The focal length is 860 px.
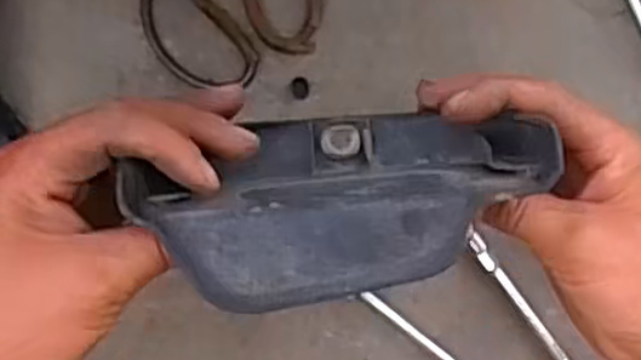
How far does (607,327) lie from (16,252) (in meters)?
0.22

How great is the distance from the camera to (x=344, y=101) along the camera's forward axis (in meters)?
0.55

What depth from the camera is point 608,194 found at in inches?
13.00

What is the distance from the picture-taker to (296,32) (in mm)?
552

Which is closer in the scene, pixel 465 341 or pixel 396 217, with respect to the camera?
pixel 396 217

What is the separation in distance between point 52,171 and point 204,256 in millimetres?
59

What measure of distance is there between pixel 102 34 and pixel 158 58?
0.04 m

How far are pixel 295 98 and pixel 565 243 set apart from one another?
26.2 centimetres

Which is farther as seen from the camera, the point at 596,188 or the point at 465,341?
the point at 465,341

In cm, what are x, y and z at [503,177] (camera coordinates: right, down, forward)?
(7.1, -0.1, 32.9)

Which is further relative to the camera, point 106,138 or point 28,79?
point 28,79

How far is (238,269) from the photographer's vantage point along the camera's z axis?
322mm

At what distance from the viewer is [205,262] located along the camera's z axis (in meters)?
0.32

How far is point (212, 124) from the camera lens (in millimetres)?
332

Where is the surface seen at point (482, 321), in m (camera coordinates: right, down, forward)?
(0.101, 0.088, 0.523)

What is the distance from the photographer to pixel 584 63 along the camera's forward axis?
0.53 meters

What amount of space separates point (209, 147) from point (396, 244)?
3.10 inches

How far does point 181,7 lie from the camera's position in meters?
0.57

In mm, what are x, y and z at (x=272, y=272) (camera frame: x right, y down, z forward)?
(-18, 35, 322)

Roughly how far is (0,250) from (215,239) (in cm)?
7.2

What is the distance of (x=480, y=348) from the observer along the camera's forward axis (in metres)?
0.52
